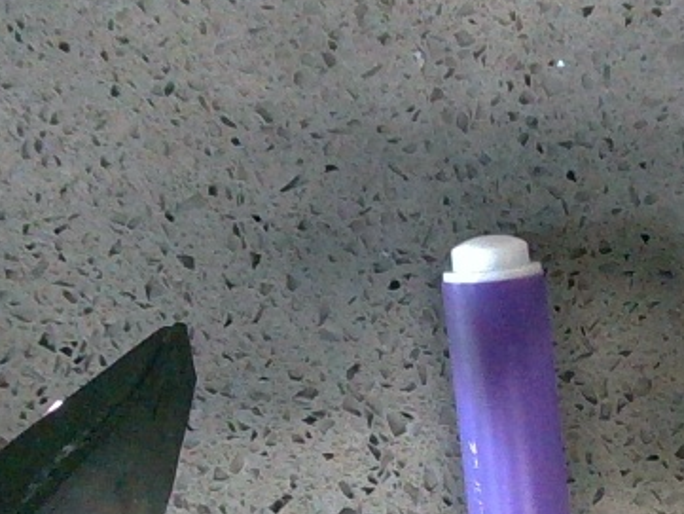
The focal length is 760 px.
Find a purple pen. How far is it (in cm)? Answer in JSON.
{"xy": [497, 306], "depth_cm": 11.1}
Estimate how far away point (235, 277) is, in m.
0.125
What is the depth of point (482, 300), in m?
0.112
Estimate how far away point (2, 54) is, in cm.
12.9
